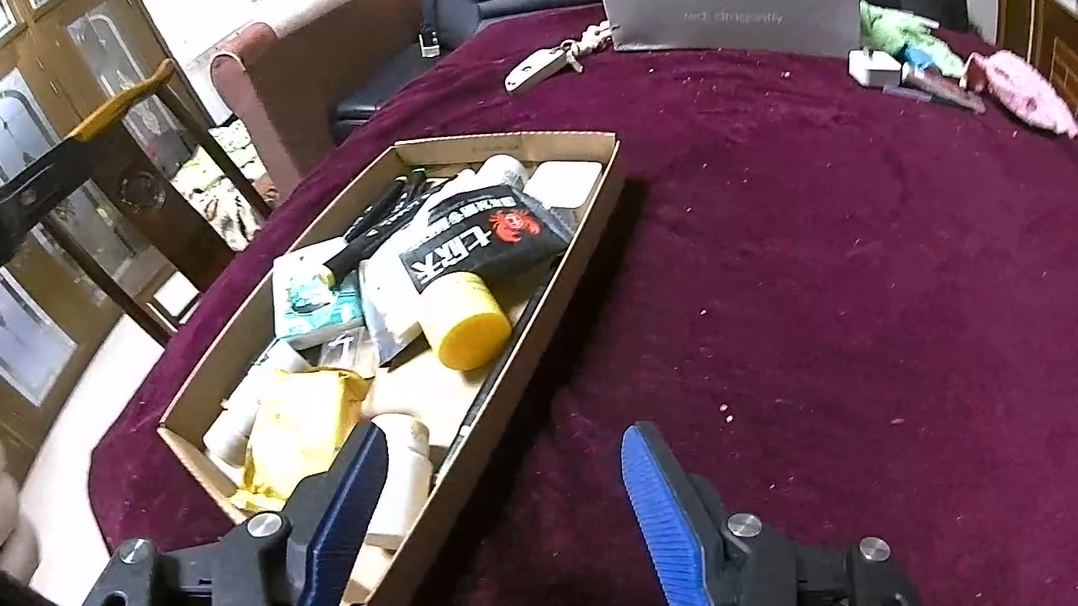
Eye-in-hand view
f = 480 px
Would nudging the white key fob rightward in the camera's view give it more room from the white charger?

No

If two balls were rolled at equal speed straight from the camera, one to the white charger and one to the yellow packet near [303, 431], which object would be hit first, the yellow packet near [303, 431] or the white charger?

The yellow packet

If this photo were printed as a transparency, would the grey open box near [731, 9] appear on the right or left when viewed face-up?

Right

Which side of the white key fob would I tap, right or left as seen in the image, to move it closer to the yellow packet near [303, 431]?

Right

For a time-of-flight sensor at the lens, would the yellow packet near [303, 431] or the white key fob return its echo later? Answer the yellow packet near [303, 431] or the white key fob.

The white key fob

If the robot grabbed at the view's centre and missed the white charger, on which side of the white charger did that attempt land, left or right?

Left

